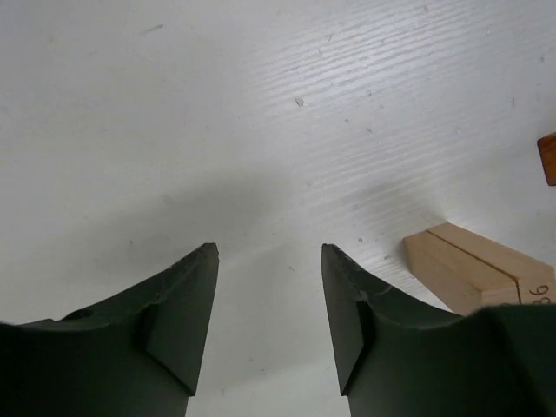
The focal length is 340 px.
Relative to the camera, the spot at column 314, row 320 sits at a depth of 20.6 centimeters.
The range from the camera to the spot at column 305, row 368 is 21.3 centimeters.
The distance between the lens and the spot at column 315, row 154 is 18.7 centimeters.
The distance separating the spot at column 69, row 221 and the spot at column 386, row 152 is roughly 18.1 centimeters.
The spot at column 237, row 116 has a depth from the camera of 18.1 centimeters.
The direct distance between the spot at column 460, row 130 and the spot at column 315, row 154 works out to 8.2 centimeters.
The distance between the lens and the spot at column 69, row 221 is 18.8 centimeters.
